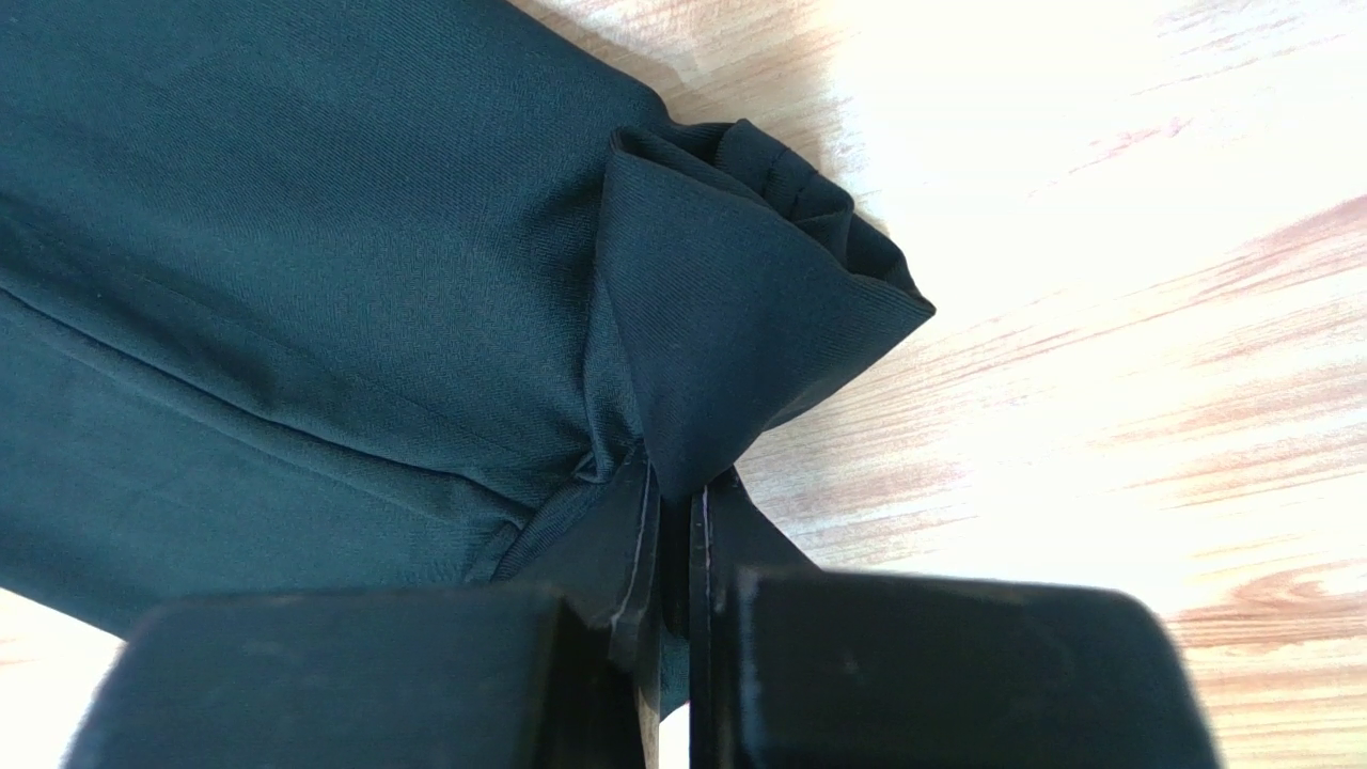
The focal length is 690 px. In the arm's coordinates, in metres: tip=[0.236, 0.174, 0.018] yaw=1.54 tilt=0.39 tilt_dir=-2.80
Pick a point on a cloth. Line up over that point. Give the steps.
Cloth: pixel (722, 305)
Spot straight below the gripper: (676, 441)
Error right in the picture ≈ 0.013 m
Error up in the picture ≈ 0.045 m
Picture right, in the arm's axes = (cos(yaw), sin(yaw)) = (cos(1.54), sin(1.54)) = (0.031, 1.000)
Picture up, in the arm's axes = (-sin(yaw), cos(yaw)) = (-1.000, 0.031)
Move = error right × picture right + error up × picture up = 0.013 × (0.031, 1.000) + 0.045 × (-1.000, 0.031) = (-0.045, 0.014) m
Target = tip + move = (0.236, 0.174) + (-0.045, 0.014) = (0.191, 0.188) m
Distance to move = √((-0.045)² + 0.014²) = 0.047 m
Lined up to begin with (within 0.02 m)? 0.047 ≥ 0.02, so no
